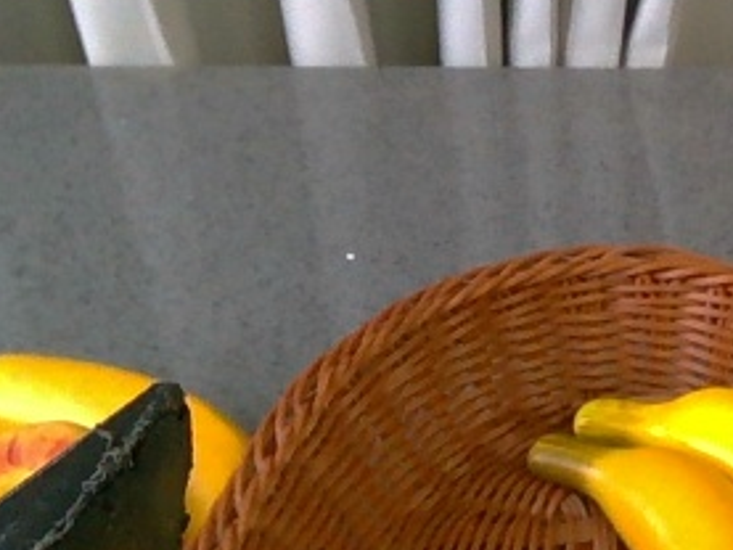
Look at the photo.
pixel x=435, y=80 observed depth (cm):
67
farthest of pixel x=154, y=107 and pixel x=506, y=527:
pixel x=154, y=107
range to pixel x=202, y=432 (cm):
39
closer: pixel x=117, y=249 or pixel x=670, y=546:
pixel x=670, y=546
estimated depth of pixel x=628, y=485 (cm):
34
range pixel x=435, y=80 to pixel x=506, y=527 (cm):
36
